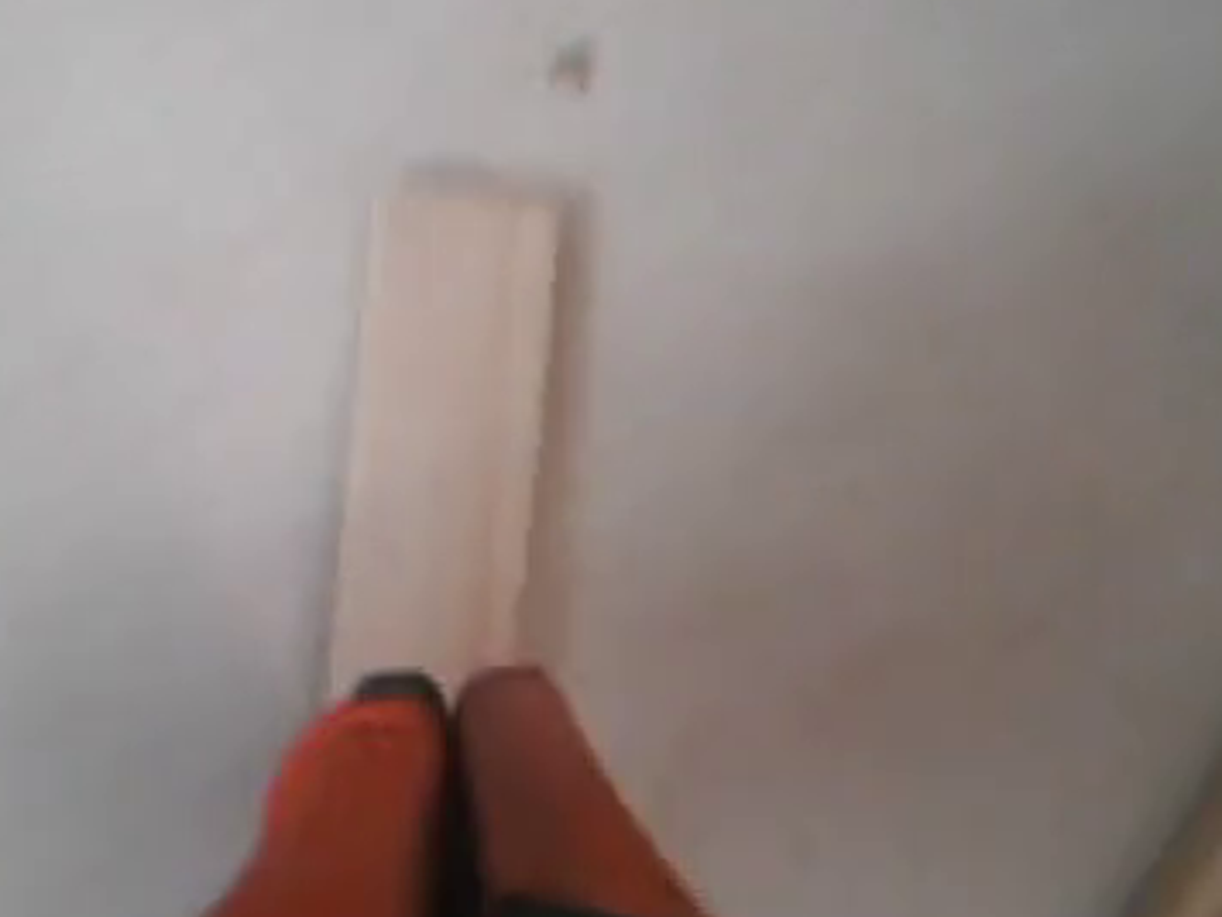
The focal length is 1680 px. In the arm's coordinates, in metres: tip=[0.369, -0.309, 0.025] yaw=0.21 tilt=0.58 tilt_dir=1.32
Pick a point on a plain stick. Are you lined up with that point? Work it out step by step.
Plain stick: at (454, 403)
Spot straight below the gripper: (348, 753)
Offset right in the image ≈ 0.010 m
Offset up in the image ≈ 0.033 m
Image right, in the arm's axes = (cos(yaw), sin(yaw)) = (cos(0.21), sin(0.21)) = (0.978, 0.208)
Image up, in the arm's axes = (-sin(yaw), cos(yaw)) = (-0.208, 0.978)
Move = offset right * image right + offset up * image up = 0.010 * (0.978, 0.208) + 0.033 * (-0.208, 0.978) = (0.003, 0.034) m
Goal = tip + move = (0.369, -0.309) + (0.003, 0.034) = (0.372, -0.275) m
Length of the move = sqrt(0.003^2 + 0.034^2) = 0.034 m
Lined up (within 0.02 m)? 0.034 >= 0.02, so no
